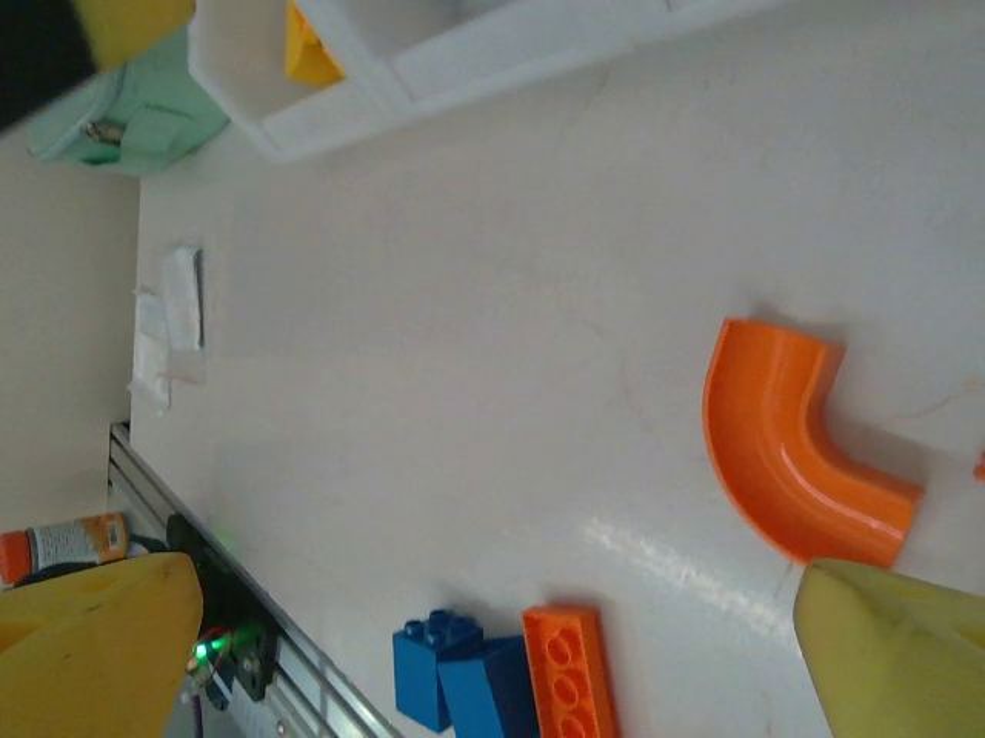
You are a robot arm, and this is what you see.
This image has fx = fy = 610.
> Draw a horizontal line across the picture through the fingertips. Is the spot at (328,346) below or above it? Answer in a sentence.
In the picture, the spot at (328,346) is above the fingertips.
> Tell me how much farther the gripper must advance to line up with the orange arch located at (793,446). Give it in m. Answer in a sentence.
In the gripper's forward direction, the gap from the tips to the orange arch located at (793,446) measures 0.082 m.
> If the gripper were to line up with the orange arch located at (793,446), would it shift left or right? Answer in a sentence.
To line up with the orange arch located at (793,446), the gripper must shift right.
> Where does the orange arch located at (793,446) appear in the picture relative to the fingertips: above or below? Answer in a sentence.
In the picture, the orange arch located at (793,446) is above the fingertips.
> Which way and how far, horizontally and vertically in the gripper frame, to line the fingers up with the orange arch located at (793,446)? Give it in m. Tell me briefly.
It's 0.089 m right and 0.029 m down.
